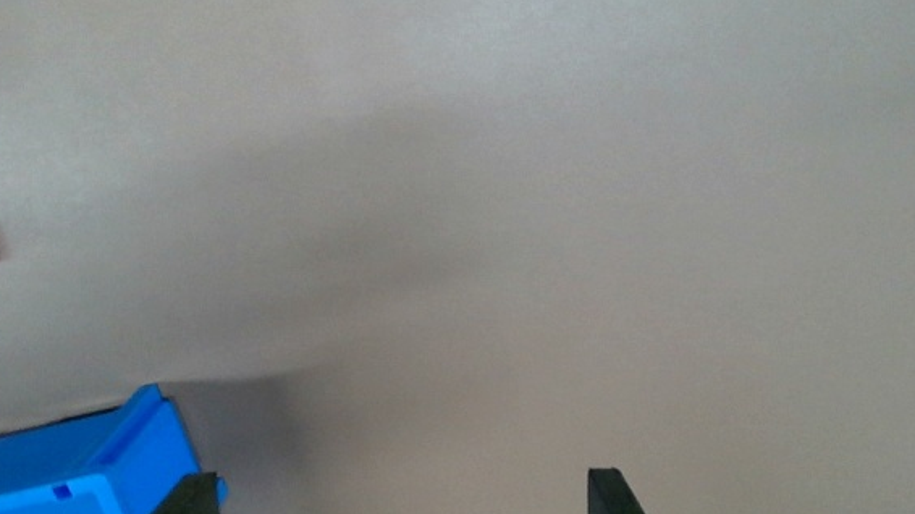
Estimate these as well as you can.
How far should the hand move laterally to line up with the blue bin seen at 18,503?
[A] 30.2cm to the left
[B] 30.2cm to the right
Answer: A
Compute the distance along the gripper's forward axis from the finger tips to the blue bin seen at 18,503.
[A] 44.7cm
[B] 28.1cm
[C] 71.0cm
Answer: B
